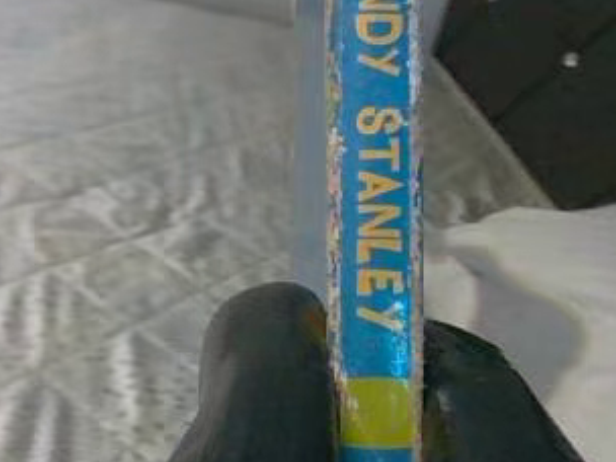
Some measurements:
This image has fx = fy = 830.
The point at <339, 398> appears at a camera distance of 2.8 in.
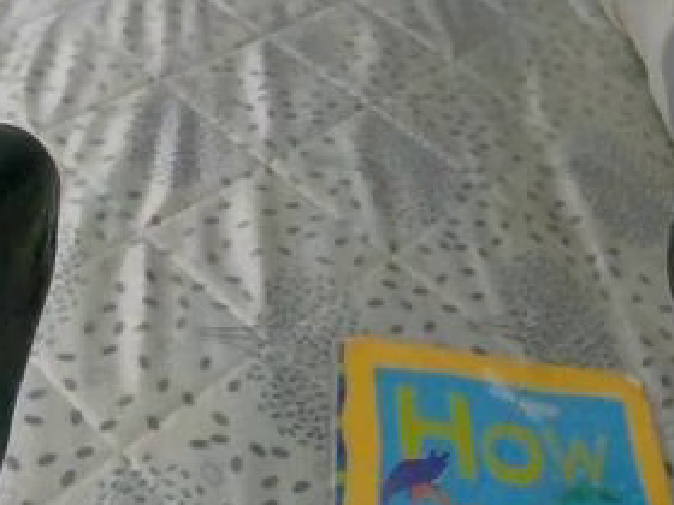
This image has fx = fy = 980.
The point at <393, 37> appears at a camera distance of 28.2 in.
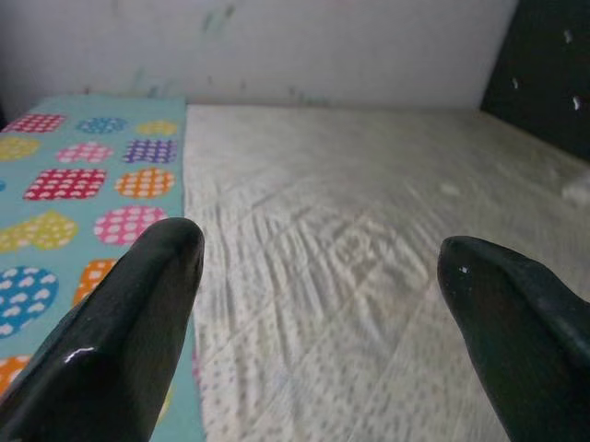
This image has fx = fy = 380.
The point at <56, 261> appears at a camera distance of 23.2 in.
